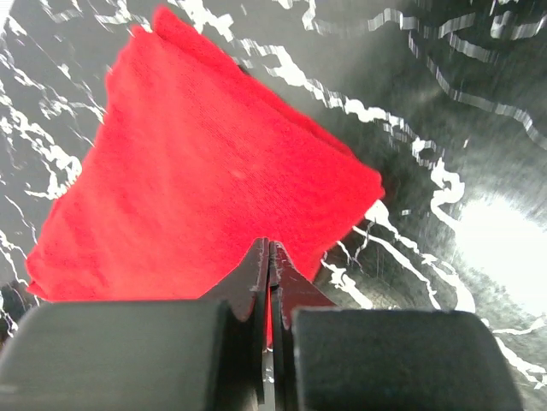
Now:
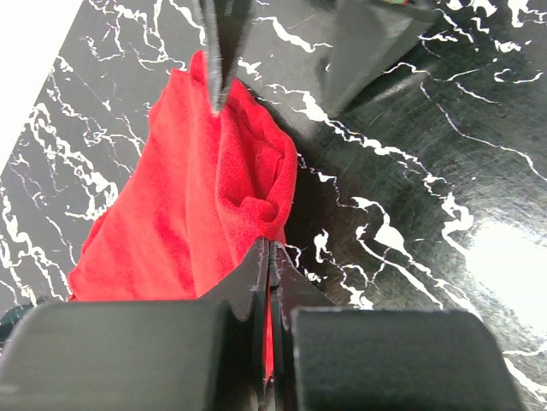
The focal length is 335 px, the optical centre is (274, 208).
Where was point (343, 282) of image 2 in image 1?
[323, 260]
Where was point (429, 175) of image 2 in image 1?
[417, 139]
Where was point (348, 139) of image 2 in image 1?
[329, 105]
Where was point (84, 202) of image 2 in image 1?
[44, 179]
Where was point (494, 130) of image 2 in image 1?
[489, 89]
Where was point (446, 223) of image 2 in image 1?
[435, 193]
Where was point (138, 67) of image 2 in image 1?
[98, 27]
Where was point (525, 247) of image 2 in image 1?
[519, 218]
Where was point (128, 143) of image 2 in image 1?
[89, 112]
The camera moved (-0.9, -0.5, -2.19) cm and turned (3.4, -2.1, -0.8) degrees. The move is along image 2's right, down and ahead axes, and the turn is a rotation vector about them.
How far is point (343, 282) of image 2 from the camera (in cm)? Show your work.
Same point in image 1: (323, 260)
Lens distortion: small
Corrected for the turn = (323, 260) rotated by (-3.4, 2.1, 0.8) degrees = (335, 282)
Disparity in x = 335 - 343 = -8 px, too small to triangulate
Depth by eye: about 23.4 cm
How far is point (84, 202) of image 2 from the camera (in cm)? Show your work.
Same point in image 1: (44, 179)
Lens distortion: small
Corrected for the turn = (44, 179) rotated by (-3.4, 2.1, 0.8) degrees = (63, 196)
Disparity in x = 63 - 84 = -21 px
Pixels from centre = 63 - 274 = -211 px
Depth = (focal length * move right - pixels from centre * move ahead) / disparity = (335 * (-0.9) - (-211) * (-2.19)) / (-21) = (-301.5 - 462.09) / (-21) = -763.59 / (-21) = 36.4 cm
